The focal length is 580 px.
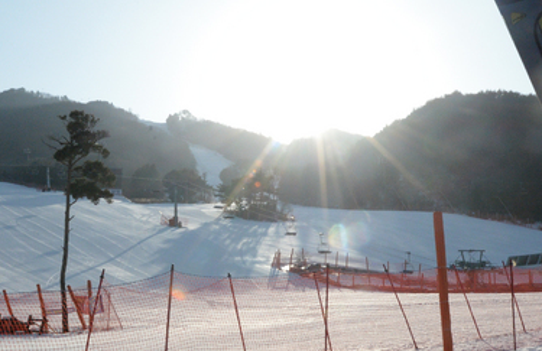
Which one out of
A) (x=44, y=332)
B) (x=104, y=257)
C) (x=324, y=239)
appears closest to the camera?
(x=44, y=332)

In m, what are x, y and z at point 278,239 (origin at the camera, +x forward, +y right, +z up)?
(46.06, 0.56, -5.07)

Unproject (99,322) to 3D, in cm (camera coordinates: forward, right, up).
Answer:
(1766, -527, -452)

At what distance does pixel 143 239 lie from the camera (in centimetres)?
3973

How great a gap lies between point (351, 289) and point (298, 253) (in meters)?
13.0

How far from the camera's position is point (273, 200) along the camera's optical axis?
6008 cm

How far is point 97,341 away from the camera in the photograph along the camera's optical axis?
1330 cm

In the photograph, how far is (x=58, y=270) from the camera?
99.6 ft

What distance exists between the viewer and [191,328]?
14.7 m

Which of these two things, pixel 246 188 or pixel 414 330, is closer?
pixel 414 330

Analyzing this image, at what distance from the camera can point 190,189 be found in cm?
7605

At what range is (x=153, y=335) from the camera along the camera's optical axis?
13852mm

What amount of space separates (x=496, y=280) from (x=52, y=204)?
34712 mm

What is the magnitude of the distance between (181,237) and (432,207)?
4803cm

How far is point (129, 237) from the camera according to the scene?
39.7 m

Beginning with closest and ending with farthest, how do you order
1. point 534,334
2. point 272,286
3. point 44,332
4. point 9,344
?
point 534,334 < point 9,344 < point 44,332 < point 272,286

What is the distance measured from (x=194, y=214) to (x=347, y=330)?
4326 centimetres

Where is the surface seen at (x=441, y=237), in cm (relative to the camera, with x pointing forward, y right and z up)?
(844, 247, -90)

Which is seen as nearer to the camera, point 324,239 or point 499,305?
point 499,305

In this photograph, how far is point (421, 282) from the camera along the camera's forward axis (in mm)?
26844

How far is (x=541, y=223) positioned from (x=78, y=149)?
5829 cm

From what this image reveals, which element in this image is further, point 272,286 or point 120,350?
point 272,286

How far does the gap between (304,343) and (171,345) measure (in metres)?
2.67
